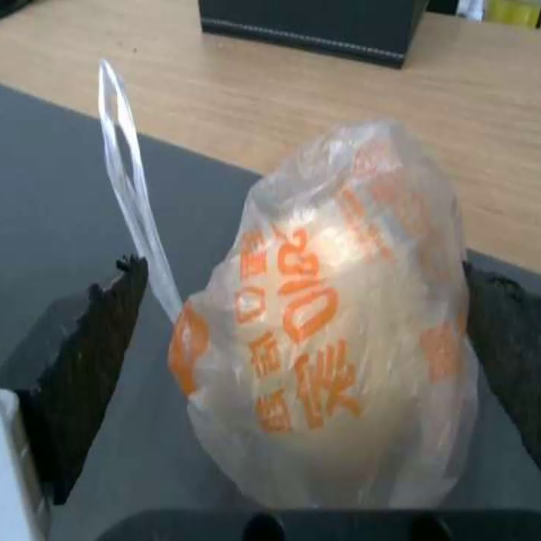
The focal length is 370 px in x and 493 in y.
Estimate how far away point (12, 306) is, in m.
0.172
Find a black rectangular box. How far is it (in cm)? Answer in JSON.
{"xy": [372, 31], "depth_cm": 30.0}
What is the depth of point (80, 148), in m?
0.243
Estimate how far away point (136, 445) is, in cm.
13.4
